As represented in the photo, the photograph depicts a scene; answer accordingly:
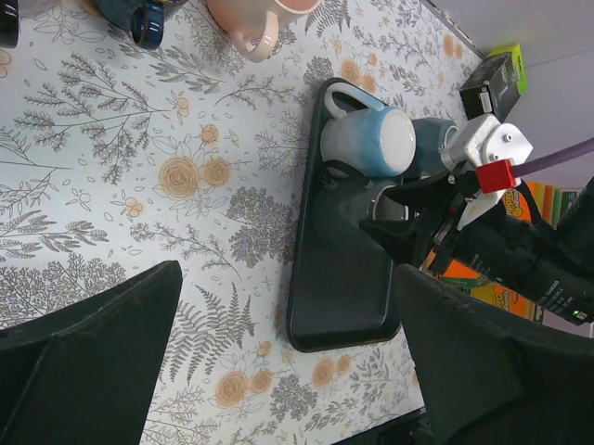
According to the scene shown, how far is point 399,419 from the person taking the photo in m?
0.630

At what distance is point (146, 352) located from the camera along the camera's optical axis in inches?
4.53

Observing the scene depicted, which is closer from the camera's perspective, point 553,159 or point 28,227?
point 553,159

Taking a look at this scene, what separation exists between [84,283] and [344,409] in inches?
16.04

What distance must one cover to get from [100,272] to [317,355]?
0.300 metres

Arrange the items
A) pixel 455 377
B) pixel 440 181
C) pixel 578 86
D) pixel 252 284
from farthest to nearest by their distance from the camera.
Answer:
pixel 578 86 > pixel 252 284 > pixel 440 181 > pixel 455 377

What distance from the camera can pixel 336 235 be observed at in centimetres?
44.6

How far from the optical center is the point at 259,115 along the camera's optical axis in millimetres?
405

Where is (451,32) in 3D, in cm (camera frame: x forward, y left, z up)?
(66.5, -29.9, 35.7)

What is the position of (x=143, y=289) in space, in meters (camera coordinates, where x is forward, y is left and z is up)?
(0.113, 0.046, -0.020)

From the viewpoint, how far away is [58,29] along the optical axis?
0.280 metres

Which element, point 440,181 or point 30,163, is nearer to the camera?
point 30,163

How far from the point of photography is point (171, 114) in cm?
34.1

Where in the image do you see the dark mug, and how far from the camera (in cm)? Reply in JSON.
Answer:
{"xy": [357, 199], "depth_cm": 41.8}

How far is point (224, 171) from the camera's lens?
381 millimetres

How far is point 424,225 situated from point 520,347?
233 millimetres

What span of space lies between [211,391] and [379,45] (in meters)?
0.513

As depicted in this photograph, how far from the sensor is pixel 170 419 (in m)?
0.359
